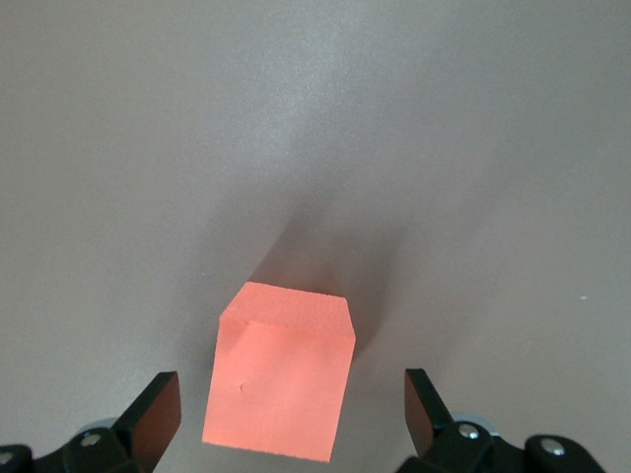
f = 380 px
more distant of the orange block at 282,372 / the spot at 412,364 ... spot at 412,364
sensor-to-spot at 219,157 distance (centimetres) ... 21.0
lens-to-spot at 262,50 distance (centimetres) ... 20.2
